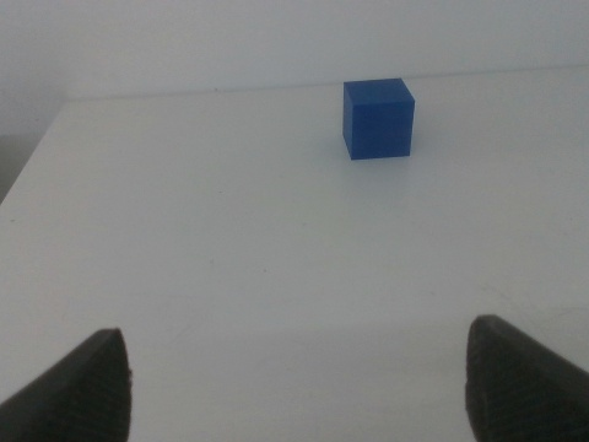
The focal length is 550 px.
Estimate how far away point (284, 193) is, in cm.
43.7
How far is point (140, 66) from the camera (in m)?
0.59
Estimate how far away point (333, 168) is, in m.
0.47
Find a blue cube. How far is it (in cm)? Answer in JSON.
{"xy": [378, 98], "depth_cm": 44.2}
